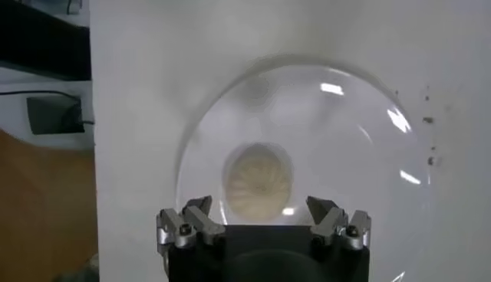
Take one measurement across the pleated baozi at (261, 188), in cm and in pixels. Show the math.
Physical size ≈ 8.4 cm
Edge pixels: (225, 188), (290, 188)
Apparent size = 290 - 225 = 65 px
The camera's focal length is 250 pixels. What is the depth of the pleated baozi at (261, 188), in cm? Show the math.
Depth = focal length × physical size / apparent size = 250 × 8.4 / 65 = 32.3 cm
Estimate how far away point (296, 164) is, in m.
0.33
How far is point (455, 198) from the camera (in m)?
0.34
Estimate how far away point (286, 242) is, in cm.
14.8
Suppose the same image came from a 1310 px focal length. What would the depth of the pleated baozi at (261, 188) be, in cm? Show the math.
Depth = focal length × physical size / apparent size = 1310 × 8.4 / 65 = 169.3 cm
